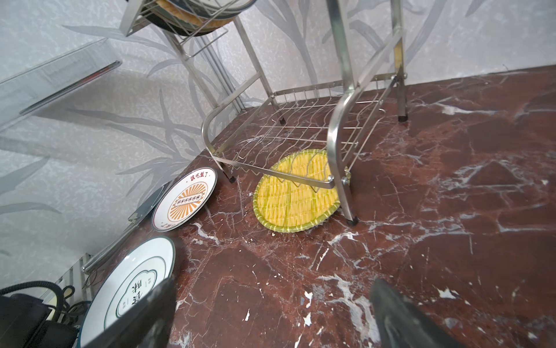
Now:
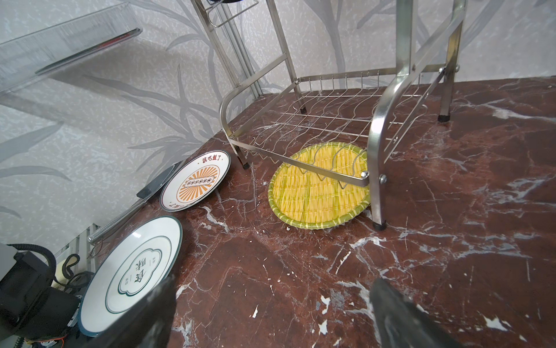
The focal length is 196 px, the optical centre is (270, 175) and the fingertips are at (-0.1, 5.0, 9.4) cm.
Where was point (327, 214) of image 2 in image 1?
[306, 216]
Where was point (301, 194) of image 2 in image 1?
[283, 201]
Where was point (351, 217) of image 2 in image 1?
[327, 217]
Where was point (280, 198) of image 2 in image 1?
[264, 206]
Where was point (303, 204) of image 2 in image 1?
[285, 209]
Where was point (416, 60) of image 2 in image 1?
[361, 74]
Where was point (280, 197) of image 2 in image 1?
[264, 206]
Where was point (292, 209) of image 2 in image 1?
[275, 215]
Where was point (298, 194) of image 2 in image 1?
[281, 201]
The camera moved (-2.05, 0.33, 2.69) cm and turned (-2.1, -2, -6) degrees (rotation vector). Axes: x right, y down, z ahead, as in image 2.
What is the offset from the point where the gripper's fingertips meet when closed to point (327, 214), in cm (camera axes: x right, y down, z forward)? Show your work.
In image 1: (306, 216)
Lens distortion: small
With the camera's turn undone = (306, 216) rotated by (2.1, 2, 6) degrees = (309, 213)
Parallax in x = 309 - 327 = -18 px
Pixels from centre = 309 - 270 = 39 px
Depth = (focal length * move right - pixels from centre * move ahead) / parallax = (196 * (-2.05) - 39 * 2.69) / (-18) = (-401.8 - 104.91) / (-18) = -506.71 / (-18) = 28.2 cm
Right of the camera: about 8.2 cm
Down from the camera: about 5.2 cm
Offset = (right, down, depth) - fingertips = (8.2, 5.2, 28.2) - (-0.1, 5.0, 9.4) = (8.3, 0.2, 18.8) cm
Would closing now pinch that exact spot? no
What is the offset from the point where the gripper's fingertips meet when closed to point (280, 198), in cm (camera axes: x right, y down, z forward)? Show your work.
In image 1: (264, 206)
Lens distortion: small
With the camera's turn undone = (264, 206) rotated by (2.1, 2, 6) degrees = (268, 198)
Parallax in x = 268 - 280 = -12 px
Pixels from centre = 268 - 270 = -2 px
Depth = (focal length * move right - pixels from centre * move ahead) / parallax = (196 * (-2.05) - (-2) * 2.69) / (-12) = (-401.8 - (-5.38)) / (-12) = -396.42 / (-12) = 33.0 cm
Right of the camera: about 1.7 cm
Down from the camera: about 3.6 cm
Offset = (right, down, depth) - fingertips = (1.7, 3.6, 33.0) - (-0.1, 5.0, 9.4) = (1.8, -1.4, 23.6) cm
Would closing now pinch that exact spot? no
